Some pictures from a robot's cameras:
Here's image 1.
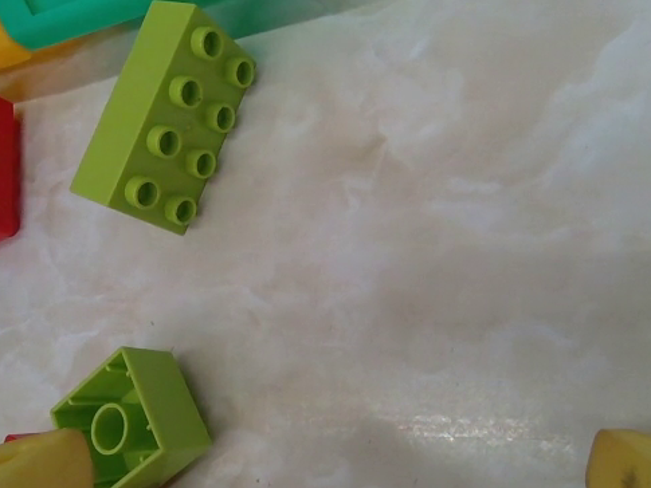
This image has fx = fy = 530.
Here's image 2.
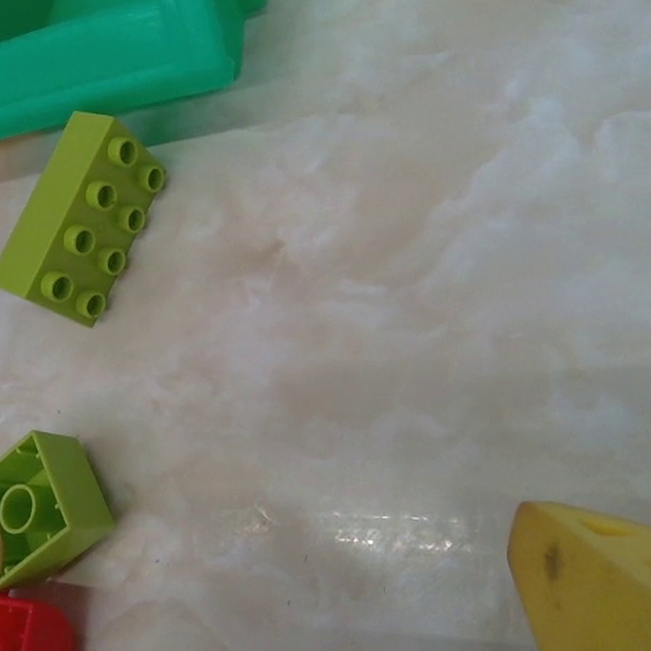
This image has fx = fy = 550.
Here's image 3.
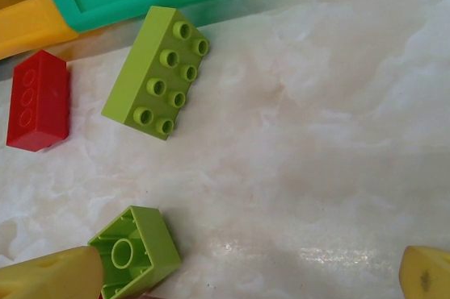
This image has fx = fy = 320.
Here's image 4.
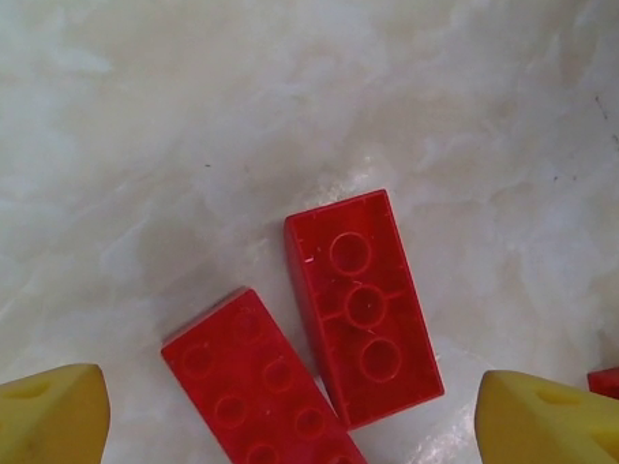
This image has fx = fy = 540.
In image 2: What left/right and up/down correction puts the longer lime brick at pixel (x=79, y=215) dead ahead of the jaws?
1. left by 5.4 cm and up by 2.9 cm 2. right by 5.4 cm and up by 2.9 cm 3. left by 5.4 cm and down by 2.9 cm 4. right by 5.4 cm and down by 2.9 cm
1
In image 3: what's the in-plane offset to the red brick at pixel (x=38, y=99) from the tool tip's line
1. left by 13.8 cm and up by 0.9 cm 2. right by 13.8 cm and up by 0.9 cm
1
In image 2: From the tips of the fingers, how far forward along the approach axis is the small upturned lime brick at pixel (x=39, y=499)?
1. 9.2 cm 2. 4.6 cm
2
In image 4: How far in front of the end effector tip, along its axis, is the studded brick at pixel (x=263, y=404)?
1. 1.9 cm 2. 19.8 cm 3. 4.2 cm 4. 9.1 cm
3
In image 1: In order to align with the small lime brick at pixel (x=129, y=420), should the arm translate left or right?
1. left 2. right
1
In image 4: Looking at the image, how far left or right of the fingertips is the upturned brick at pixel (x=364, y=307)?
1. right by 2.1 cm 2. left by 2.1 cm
1
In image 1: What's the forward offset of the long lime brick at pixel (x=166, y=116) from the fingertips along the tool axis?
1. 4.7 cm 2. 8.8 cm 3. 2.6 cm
2
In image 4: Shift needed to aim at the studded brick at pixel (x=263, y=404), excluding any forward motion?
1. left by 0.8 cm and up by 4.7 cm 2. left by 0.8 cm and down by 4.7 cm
2
